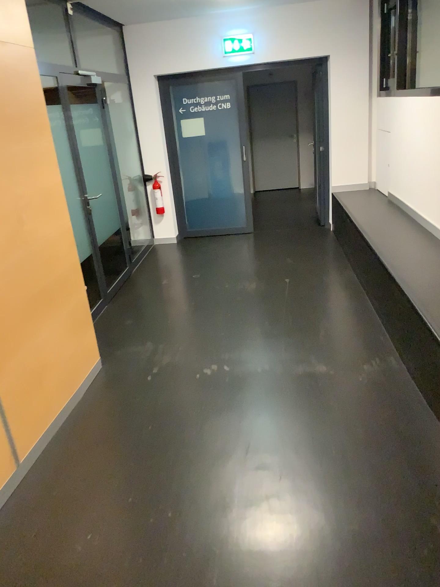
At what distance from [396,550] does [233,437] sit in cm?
96

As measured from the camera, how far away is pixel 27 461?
2.38 m

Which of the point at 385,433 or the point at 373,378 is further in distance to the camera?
the point at 373,378

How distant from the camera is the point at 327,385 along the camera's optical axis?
292 cm

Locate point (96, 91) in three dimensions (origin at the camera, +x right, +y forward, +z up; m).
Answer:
(-1.15, 4.55, 1.83)

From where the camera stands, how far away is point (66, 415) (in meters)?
2.81

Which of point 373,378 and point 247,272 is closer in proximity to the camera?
point 373,378

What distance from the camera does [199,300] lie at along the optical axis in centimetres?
444

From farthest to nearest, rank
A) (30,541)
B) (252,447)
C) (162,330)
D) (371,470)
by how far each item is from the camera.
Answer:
(162,330)
(252,447)
(371,470)
(30,541)

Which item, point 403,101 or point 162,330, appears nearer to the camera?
point 162,330

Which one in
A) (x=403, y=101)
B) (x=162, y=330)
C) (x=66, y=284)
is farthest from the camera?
(x=403, y=101)

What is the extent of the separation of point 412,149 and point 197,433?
327 cm

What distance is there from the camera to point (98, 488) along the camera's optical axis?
7.21 feet

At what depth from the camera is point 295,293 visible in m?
4.34

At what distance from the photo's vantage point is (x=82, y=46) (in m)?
4.32

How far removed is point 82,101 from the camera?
4254 mm

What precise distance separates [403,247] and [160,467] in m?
2.46

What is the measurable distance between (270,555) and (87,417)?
4.69 ft

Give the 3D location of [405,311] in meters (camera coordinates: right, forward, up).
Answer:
(1.18, 3.08, -0.16)

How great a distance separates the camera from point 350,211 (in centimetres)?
481

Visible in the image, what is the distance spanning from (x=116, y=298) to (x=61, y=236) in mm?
1842

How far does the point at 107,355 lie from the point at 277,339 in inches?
49.7

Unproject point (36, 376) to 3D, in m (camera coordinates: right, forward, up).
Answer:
(-0.94, 2.50, -0.46)
